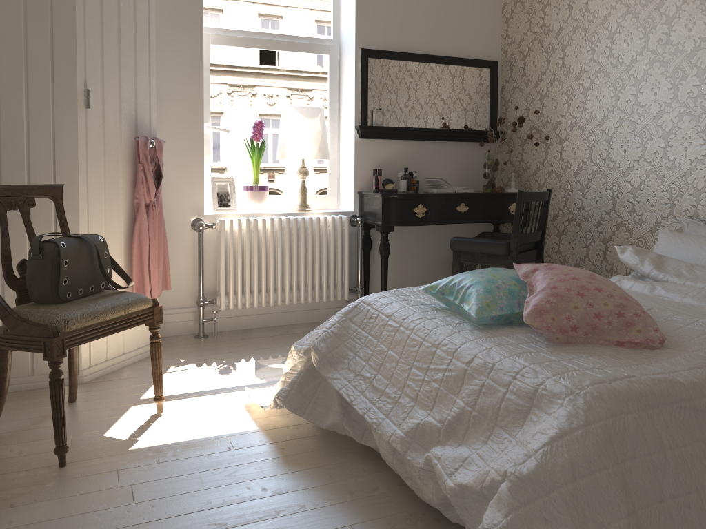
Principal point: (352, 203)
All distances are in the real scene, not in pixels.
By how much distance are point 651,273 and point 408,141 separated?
74.9 inches

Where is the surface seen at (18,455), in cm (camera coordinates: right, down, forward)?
(-111, 84, 202)

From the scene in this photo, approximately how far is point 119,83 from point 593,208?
8.72 ft

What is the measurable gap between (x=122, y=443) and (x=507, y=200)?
8.66 ft

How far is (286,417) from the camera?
7.68ft

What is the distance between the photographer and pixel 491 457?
132 cm

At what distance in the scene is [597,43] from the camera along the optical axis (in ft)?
11.4

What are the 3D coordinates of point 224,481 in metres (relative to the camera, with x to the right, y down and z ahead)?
(-0.39, 0.85, 1.86)

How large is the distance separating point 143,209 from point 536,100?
2.54 meters

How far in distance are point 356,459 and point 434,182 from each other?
7.40 ft

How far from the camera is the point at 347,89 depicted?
399 centimetres

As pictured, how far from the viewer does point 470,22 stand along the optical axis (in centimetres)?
419

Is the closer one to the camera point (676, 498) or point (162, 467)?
point (676, 498)

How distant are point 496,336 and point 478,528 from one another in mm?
620

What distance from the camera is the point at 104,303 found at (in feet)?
7.09

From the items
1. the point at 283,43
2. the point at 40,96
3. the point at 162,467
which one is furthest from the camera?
the point at 283,43

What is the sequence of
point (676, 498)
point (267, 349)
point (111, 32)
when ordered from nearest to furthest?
point (676, 498) < point (111, 32) < point (267, 349)

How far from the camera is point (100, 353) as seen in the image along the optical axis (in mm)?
2817

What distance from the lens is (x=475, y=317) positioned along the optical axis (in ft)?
5.58

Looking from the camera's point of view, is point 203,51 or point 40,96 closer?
point 40,96

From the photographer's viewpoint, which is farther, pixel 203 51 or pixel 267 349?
pixel 203 51

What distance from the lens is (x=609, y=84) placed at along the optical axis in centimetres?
341

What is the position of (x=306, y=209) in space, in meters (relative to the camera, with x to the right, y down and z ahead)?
(-0.29, 0.04, 3.83)
